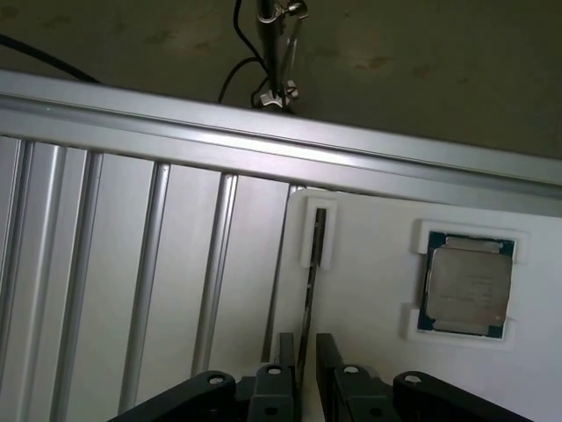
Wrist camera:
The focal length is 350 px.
Input: The white holder at pixel (307, 256) and the square silver processor at pixel (464, 282): distance, in cm?
Output: That's roughly 8.3 centimeters.
Input: Pixel (363, 75) and pixel (519, 265): distance, in cm?
Output: That's roughly 97.7 centimeters.
Input: Pixel (39, 152) and pixel (53, 18): distance, in cm?
Output: That's roughly 116.0 centimeters.
Input: Pixel (424, 105) and pixel (282, 198): distance, in cm?
Output: That's roughly 100.6 centimeters.
Input: i need the depth for the square silver processor at pixel (464, 282)
In cm, please.
Output: Its depth is about 17.9 centimeters.
Input: Does the white holder at pixel (307, 256) appear closer to the camera than pixel (363, 75) in this picture?
Output: yep
